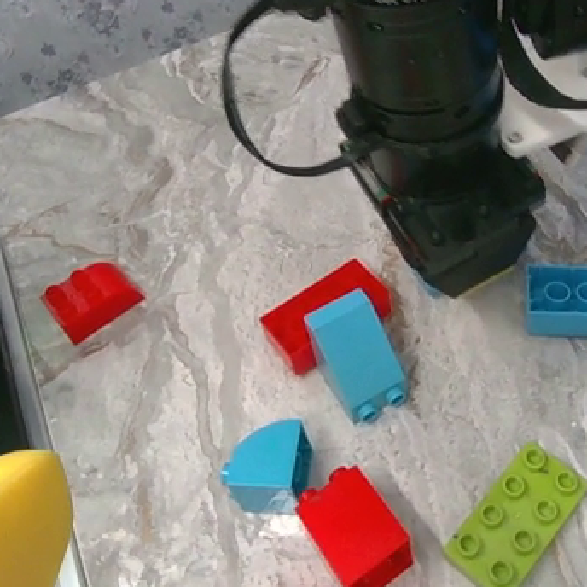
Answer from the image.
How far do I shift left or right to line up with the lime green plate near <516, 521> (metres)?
It comes to 0.067 metres to the right.
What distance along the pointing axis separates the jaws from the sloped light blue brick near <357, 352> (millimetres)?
That'd be 193 millimetres.
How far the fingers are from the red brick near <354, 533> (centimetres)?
My estimate: 19.2 centimetres.
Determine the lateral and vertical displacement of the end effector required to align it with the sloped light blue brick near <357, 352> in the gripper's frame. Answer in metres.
The gripper should go 0.001 metres to the right and 0.120 metres down.
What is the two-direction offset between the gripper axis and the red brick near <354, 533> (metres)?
The alignment correction needed for the red brick near <354, 533> in the end effector's frame is 0.001 metres to the left and 0.152 metres down.
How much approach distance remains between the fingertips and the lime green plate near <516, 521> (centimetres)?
13.1 centimetres forward.
